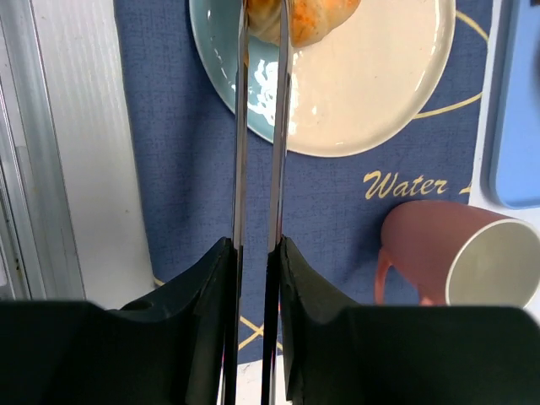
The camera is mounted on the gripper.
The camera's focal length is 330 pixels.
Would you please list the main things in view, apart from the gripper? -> Bun, plate, pink mug, dark blue cloth, blue tray-like object
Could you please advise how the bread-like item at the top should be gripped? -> Grip it gently so that it isn't squashed.
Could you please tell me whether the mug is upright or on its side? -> On its side
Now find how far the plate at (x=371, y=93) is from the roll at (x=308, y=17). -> 0.091 m
